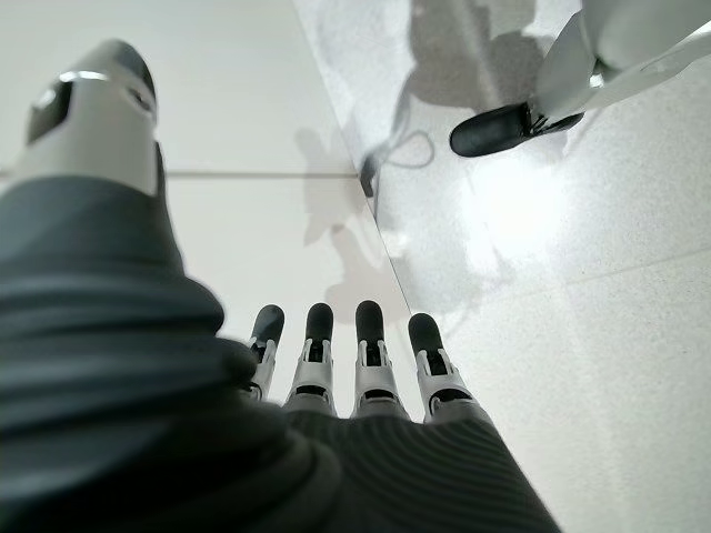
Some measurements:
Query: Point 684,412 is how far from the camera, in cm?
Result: 56.2 cm
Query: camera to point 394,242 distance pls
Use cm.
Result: 62.7 cm
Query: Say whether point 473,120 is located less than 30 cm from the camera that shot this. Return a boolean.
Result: false
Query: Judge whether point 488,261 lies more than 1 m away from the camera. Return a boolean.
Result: false
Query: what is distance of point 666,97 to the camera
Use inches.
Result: 19.9 in
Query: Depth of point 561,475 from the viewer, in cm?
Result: 60.7 cm
